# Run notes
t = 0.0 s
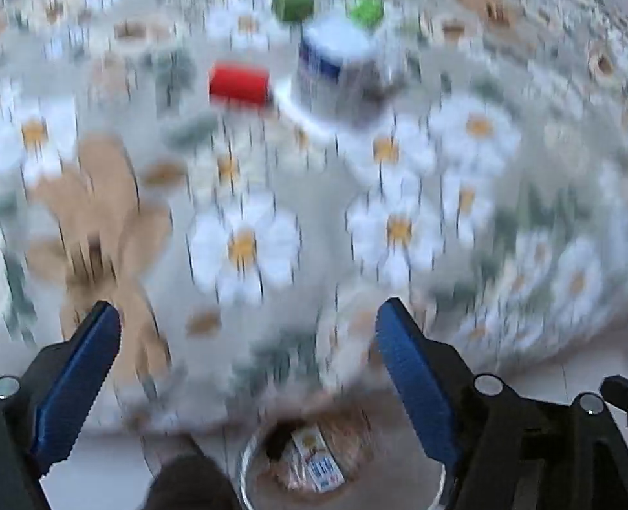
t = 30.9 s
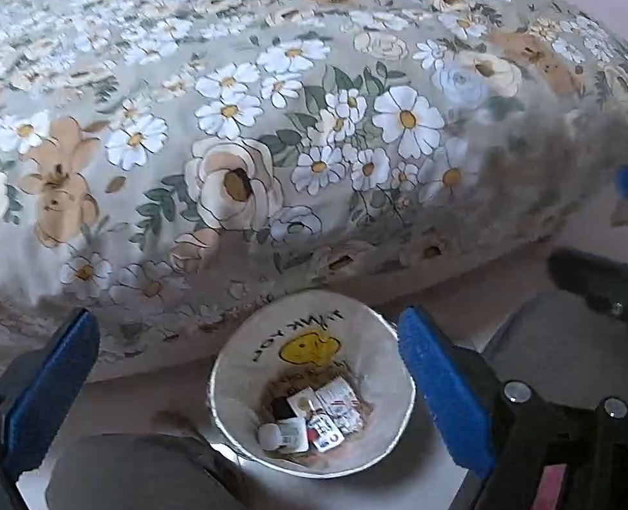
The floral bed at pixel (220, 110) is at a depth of 14 inches.
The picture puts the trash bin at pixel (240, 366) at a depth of 21 inches.
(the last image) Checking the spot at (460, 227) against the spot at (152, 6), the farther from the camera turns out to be the spot at (152, 6).
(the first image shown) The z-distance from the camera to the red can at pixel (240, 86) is 10 inches.
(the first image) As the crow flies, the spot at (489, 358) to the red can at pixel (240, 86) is 11 inches.
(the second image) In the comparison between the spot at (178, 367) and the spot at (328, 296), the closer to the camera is the spot at (328, 296).
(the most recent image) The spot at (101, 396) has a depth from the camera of 28 inches.
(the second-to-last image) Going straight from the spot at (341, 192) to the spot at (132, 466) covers 26 inches.
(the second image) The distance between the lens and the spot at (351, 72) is 15 inches.
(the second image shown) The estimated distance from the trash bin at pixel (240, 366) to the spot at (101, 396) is 15 inches.
